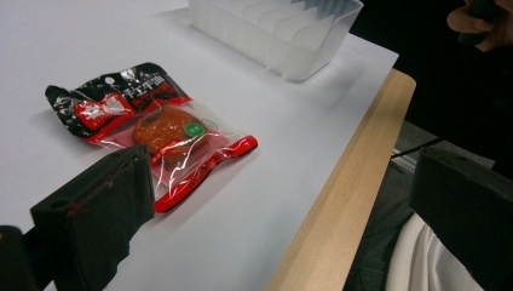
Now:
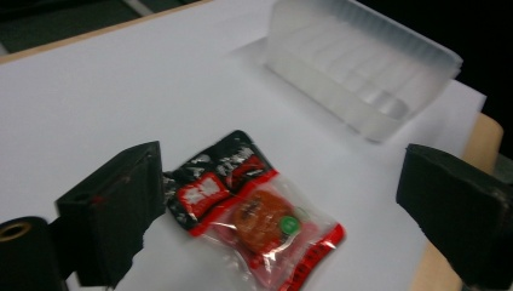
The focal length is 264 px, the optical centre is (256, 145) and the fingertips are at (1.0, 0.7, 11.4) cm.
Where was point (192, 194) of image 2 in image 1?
[92, 111]
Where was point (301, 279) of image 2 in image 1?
[204, 175]
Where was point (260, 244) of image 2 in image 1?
[160, 145]
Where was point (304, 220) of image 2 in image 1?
[211, 128]
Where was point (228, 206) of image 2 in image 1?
[130, 120]
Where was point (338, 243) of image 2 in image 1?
[248, 148]
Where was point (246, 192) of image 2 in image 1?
[152, 109]
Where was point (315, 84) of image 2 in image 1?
[234, 30]
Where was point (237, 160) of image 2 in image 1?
[147, 86]
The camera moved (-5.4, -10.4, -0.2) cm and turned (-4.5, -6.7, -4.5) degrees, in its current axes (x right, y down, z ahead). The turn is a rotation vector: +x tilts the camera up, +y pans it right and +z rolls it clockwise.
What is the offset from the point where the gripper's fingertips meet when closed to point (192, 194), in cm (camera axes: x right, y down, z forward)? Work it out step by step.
Match in image 1: (92, 111)
Lens distortion: small
Without the rotation = (92, 111) rotated by (4.5, 6.7, 4.5) degrees = (134, 81)
Shift in y = 81 - 194 = -113 px
Pixels from centre = 81 - 145 = -64 px
Depth = (focal length × move down - pixels from centre × move ahead) / shift = (264 × (-10.4) - (-64) × (-0.2)) / (-113) = (-2745.6 - 12.8) / (-113) = -2758.4 / (-113) = 24.4 cm
Right of the camera = (x - centre x) × depth / focal length = (192 - 256) × 24.4 / 264 = -5.9 cm
Down from the camera = (y - centre y) × depth / focal length = (194 - 145) × 24.4 / 264 = 4.5 cm
Offset = (right, down, depth) - fingertips = (-5.9, 4.5, 24.4) - (1.0, 0.7, 11.4) = (-6.9, 3.8, 13.0) cm
If I closed now, would that point be between the fingertips? no
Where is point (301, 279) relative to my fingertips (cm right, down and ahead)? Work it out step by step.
Match in image 1: (204, 175)
Lens distortion: small
Without the rotation = (204, 175) rotated by (4.5, 6.7, 4.5) degrees = (234, 151)
Shift in y = 151 - 279 = -128 px
Pixels from centre = 151 - 145 = 6 px
Depth = (focal length × move down - pixels from centre × move ahead) / shift = (264 × (-10.4) - 6 × (-0.2)) / (-128) = (-2745.6 - (-1.2)) / (-128) = -2744.4 / (-128) = 21.4 cm
Right of the camera = (x - centre x) × depth / focal length = (301 - 256) × 21.4 / 264 = 3.6 cm
Down from the camera = (y - centre y) × depth / focal length = (279 - 145) × 21.4 / 264 = 10.9 cm
Offset = (right, down, depth) - fingertips = (3.6, 10.9, 21.4) - (1.0, 0.7, 11.4) = (2.6, 10.2, 10.0) cm
If I closed now, would that point be between the fingertips? no
